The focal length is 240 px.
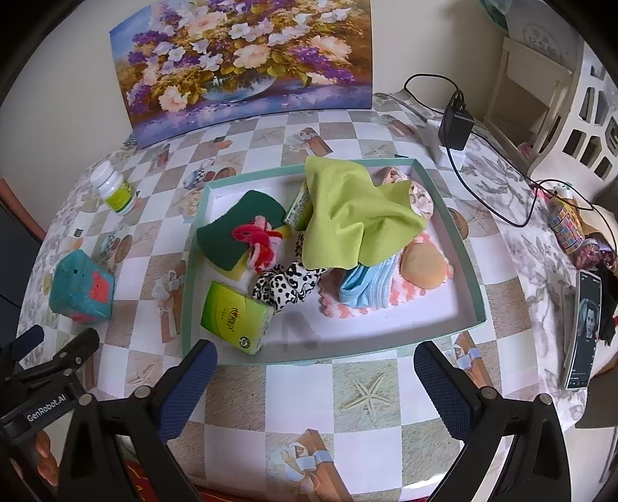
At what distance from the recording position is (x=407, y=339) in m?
0.210

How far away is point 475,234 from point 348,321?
0.690ft

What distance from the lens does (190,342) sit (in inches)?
8.26

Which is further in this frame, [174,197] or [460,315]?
[174,197]

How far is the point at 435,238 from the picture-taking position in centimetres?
25.7

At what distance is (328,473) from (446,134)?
458mm

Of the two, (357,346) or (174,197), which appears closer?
(357,346)

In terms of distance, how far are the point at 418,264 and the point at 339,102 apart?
401 millimetres

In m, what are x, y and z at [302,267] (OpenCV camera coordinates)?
(-0.009, -0.004, 0.195)

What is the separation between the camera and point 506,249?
23.3 centimetres

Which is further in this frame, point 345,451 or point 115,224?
point 115,224

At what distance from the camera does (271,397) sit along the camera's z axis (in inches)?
7.68

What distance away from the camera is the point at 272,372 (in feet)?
0.677

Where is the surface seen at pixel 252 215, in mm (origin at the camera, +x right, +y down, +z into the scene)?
(-67, -63, 251)

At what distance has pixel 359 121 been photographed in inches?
15.04

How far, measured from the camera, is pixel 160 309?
244 millimetres

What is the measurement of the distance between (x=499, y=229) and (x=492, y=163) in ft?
0.659

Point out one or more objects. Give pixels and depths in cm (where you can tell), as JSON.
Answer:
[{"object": "green sponge", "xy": [222, 234], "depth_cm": 24.3}, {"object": "white rack", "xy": [556, 100]}, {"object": "blue cloth", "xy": [367, 285], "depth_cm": 20.7}, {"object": "shallow teal-rimmed tray", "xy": [466, 254], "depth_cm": 21.6}, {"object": "teal soft cube", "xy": [80, 288]}, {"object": "white pill bottle", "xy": [114, 189]}]
